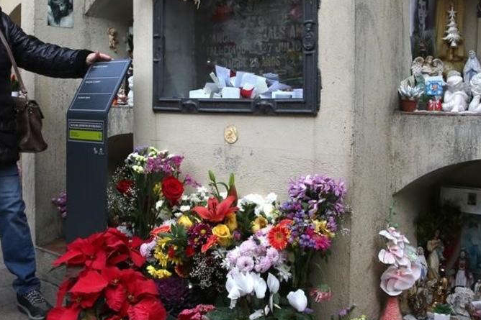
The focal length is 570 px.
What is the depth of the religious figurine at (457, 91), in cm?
302.7
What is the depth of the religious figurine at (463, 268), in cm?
324.8
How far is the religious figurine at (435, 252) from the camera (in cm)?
323.0
